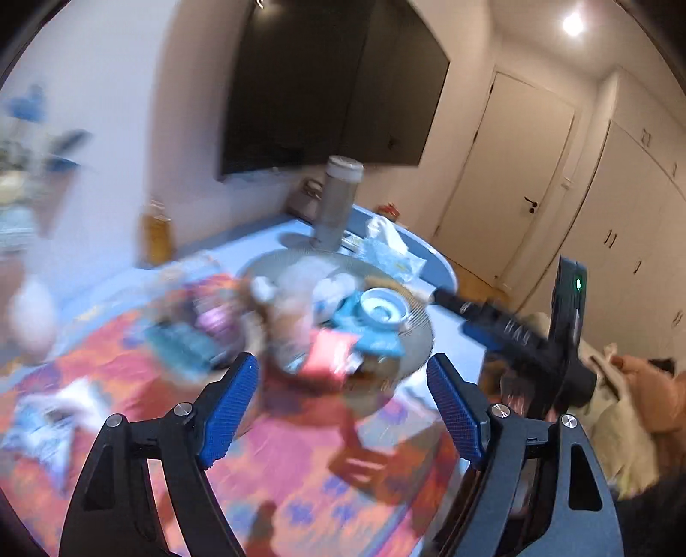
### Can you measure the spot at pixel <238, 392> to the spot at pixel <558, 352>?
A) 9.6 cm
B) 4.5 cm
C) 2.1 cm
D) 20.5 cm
D

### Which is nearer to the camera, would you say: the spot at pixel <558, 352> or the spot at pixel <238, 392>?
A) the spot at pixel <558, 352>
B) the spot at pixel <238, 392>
B

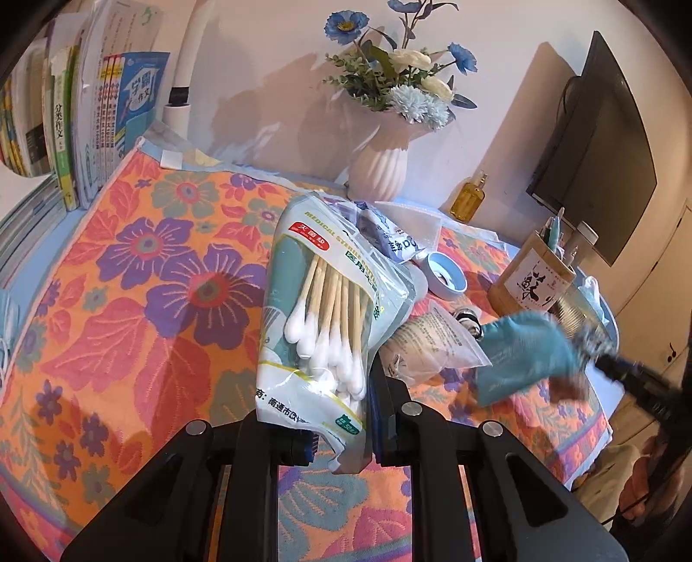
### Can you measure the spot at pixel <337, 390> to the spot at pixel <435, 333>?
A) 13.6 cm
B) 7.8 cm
A

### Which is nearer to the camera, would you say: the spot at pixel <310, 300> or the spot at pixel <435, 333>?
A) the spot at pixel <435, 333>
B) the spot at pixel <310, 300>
B

